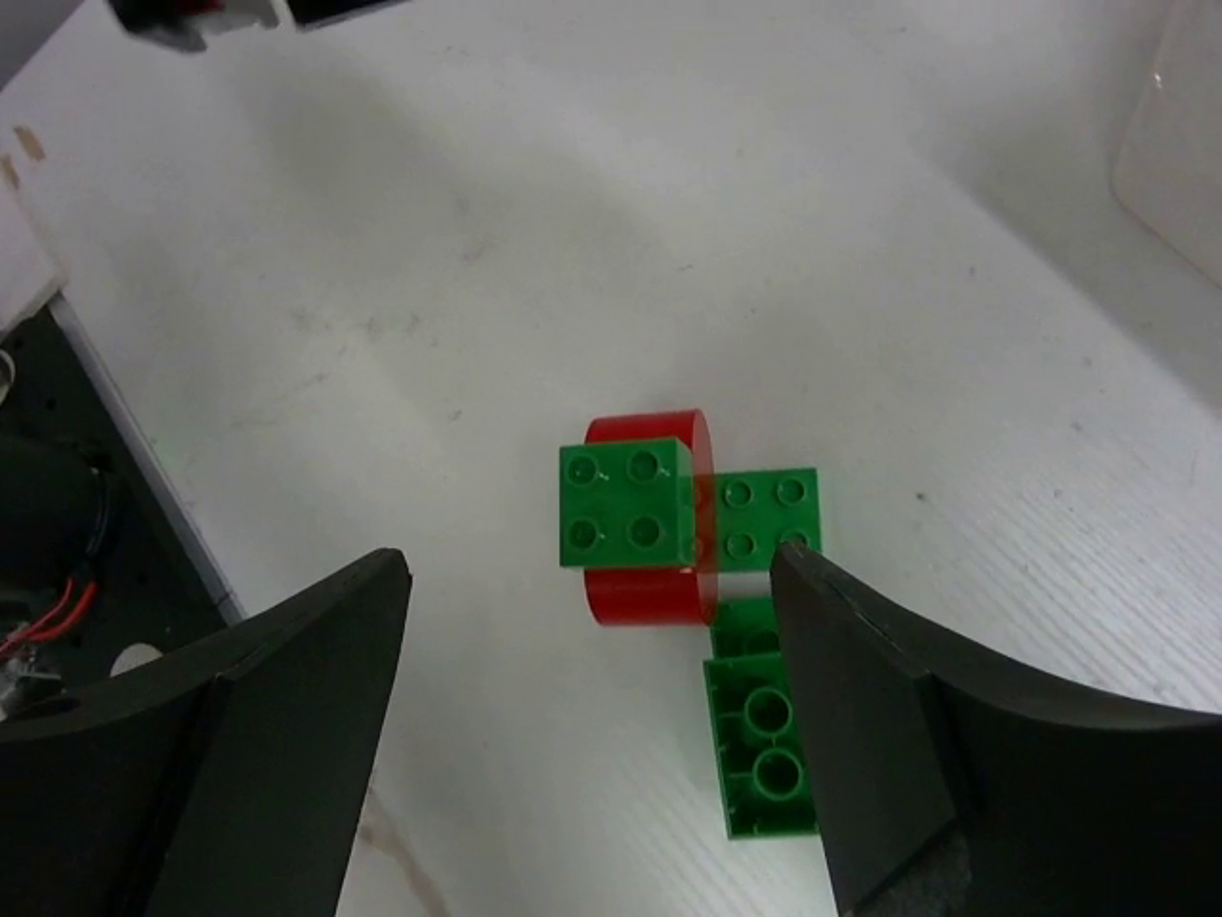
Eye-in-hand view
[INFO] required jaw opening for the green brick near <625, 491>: 34 millimetres
